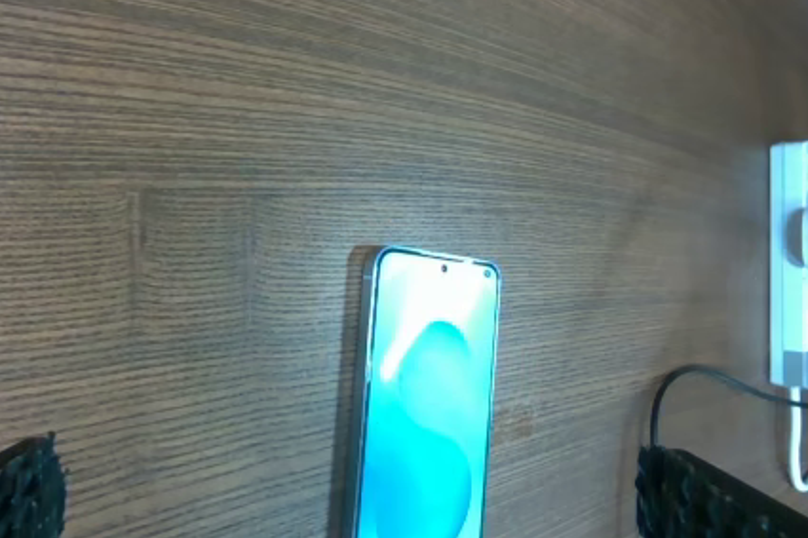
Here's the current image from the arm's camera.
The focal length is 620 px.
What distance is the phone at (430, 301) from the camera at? 23.9 centimeters.
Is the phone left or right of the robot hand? Right.
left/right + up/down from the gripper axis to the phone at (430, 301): 2.7 centimeters to the right and 4.8 centimeters down.
